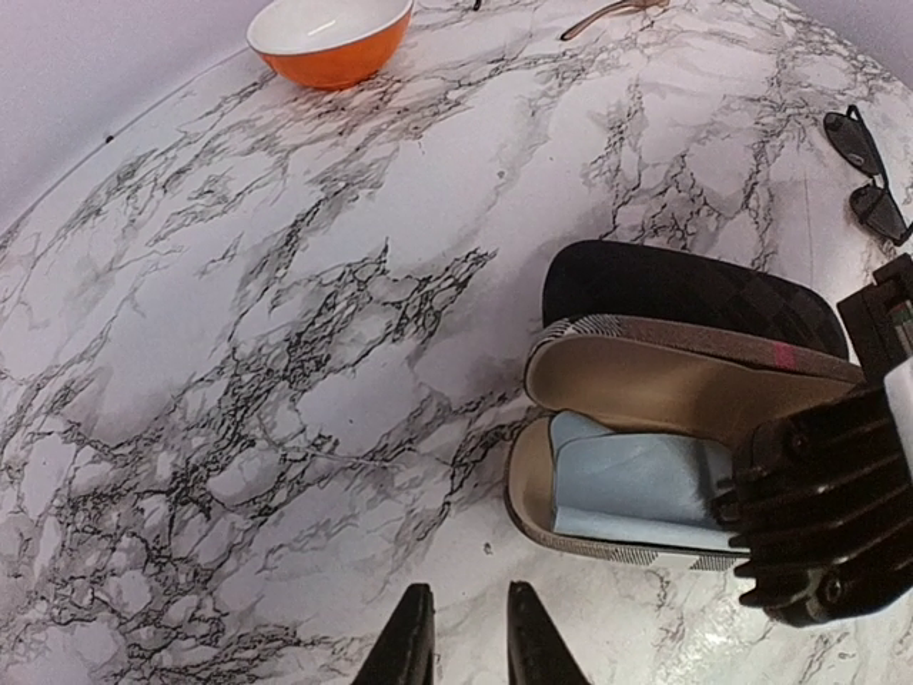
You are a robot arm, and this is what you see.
> Which direction, left or right, aligns the end effector with the light blue cloth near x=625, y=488? Return JSON.
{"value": "right"}
> Quick check: fingertips to the light blue cloth, along the approach axis, how far (centimetres)? Return JSON.
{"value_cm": 7.4}
